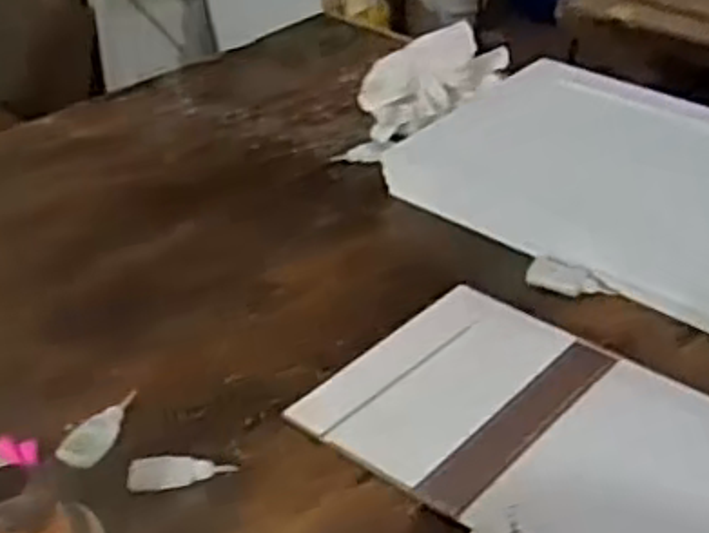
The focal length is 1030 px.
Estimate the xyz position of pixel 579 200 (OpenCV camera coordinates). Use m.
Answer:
(0.330, -0.096, 1.508)

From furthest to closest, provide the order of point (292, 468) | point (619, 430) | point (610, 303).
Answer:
point (610, 303) → point (619, 430) → point (292, 468)

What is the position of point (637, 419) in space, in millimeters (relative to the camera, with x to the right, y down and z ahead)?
(311, 168, 1109)

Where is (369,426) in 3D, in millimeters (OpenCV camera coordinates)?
(17, 182, 1153)

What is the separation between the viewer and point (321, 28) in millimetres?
1930

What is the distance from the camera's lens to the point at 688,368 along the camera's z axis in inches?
47.15

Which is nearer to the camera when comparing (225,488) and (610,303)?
(225,488)

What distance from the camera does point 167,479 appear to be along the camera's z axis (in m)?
0.96

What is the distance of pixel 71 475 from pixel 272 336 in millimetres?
600

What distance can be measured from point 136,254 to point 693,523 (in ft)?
2.79

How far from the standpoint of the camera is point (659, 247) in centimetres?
140.0

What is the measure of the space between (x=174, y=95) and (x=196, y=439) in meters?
0.90

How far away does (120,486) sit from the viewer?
959mm

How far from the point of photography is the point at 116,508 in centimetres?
94.9

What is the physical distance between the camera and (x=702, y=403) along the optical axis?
1077 mm

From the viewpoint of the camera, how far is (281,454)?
0.96 meters

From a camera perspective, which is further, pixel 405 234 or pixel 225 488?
pixel 405 234

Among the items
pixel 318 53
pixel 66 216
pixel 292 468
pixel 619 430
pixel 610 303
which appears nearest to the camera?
pixel 292 468

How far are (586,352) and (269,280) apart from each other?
21.93 inches

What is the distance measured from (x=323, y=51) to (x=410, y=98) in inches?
11.43

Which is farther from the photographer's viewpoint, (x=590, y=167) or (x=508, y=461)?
(x=590, y=167)

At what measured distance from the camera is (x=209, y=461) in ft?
3.17

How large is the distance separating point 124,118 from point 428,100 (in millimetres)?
489
